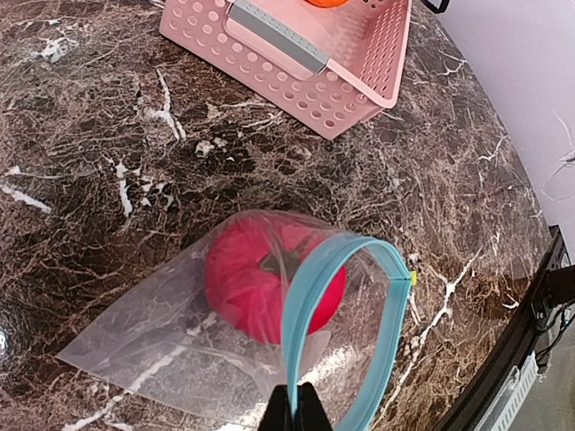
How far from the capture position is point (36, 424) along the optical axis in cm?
14.1

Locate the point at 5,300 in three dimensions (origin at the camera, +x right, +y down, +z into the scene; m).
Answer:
(-0.173, 0.052, 0.156)

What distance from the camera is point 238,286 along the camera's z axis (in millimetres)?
169

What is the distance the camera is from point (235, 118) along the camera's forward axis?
0.905 ft

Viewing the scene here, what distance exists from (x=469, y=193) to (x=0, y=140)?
20.08 inches

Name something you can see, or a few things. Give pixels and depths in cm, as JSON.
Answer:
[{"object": "red food", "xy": [240, 284], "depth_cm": 16.9}, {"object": "bag", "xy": [145, 349], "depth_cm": 19.1}]

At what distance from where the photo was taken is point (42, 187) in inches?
7.37

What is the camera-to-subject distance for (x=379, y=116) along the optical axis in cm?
37.1

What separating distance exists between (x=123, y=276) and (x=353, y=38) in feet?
1.249

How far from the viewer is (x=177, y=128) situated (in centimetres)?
24.8

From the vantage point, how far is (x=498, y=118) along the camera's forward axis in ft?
1.896

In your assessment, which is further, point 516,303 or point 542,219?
point 542,219

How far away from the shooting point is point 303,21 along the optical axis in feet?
1.175

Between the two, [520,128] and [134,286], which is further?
[520,128]

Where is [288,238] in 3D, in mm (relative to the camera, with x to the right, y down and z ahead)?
(1, 12, 177)

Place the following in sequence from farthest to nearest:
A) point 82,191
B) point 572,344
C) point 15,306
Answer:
point 572,344 > point 82,191 > point 15,306

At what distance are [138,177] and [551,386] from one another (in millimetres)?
677

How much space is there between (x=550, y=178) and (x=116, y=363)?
808mm
